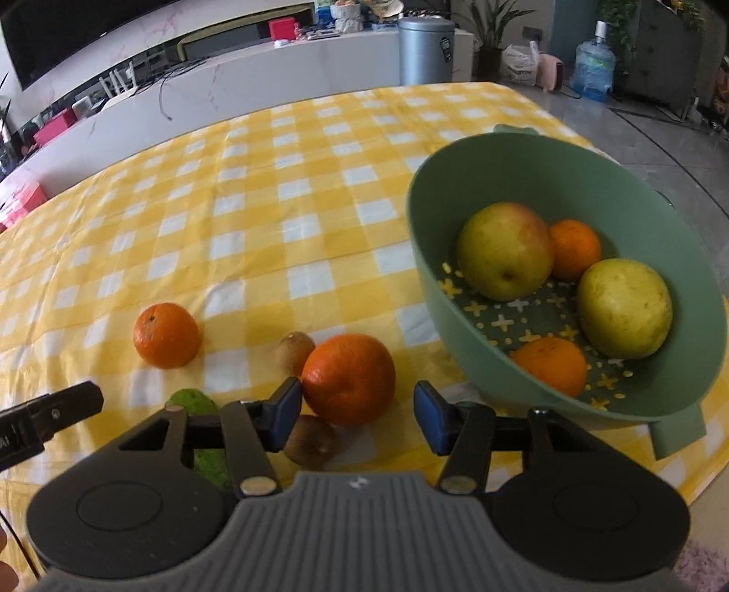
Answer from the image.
**Which would the camera see as farther away: the surface at [154, 201] or the surface at [197, 367]?**
the surface at [154, 201]

**The surface at [325, 176] or the surface at [515, 456]: which one is farther away from the camera?**
the surface at [325, 176]

**What's the camera's distance to the surface at [568, 439]? Spell it out.**
seven centimetres

**camera to the surface at [186, 280] distance pls
Spell it out.**
twenty-four centimetres

**Range to the surface at [207, 119]? Spell it out.**
one hundred thirty-three centimetres

